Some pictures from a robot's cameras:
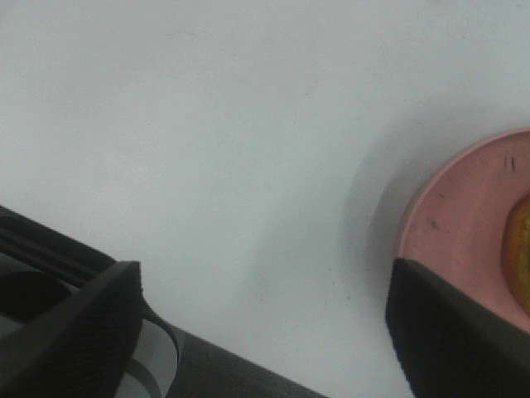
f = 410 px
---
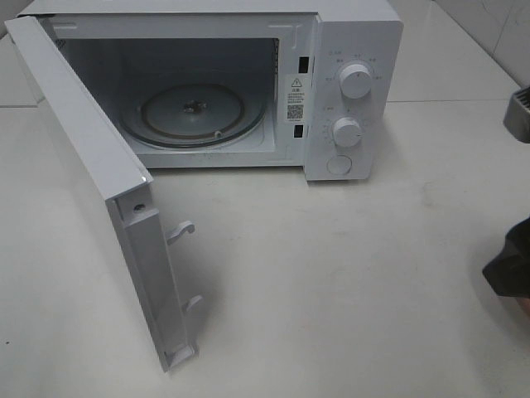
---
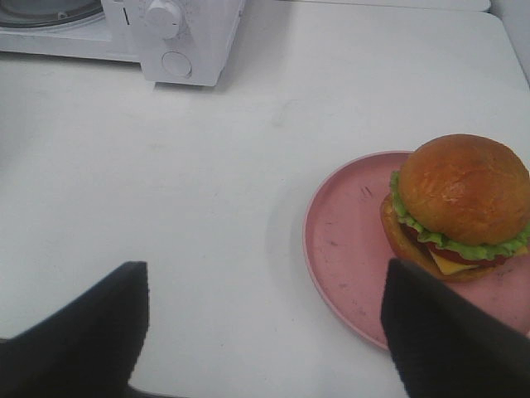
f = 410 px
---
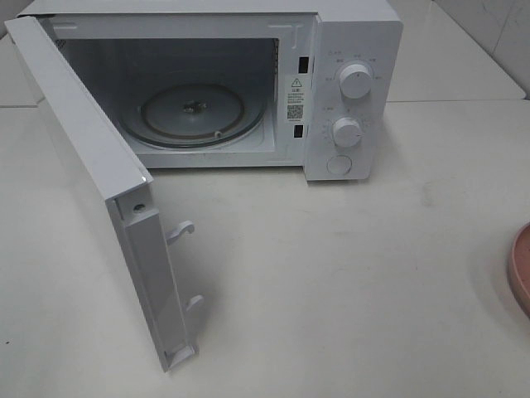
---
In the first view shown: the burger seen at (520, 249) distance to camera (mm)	283
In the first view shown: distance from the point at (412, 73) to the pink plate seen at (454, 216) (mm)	105
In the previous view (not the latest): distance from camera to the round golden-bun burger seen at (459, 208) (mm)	289
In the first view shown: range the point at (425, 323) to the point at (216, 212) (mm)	196
